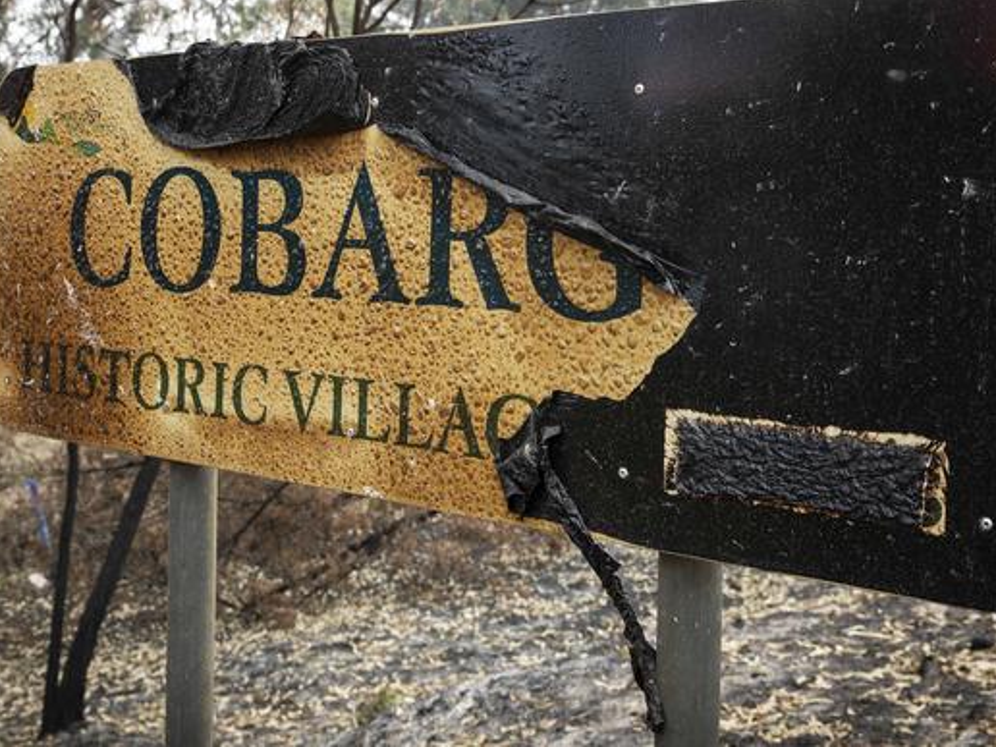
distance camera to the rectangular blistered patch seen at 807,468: 1.51 metres.
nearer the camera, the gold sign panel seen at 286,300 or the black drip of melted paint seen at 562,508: The black drip of melted paint.
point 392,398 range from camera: 1.82 metres.
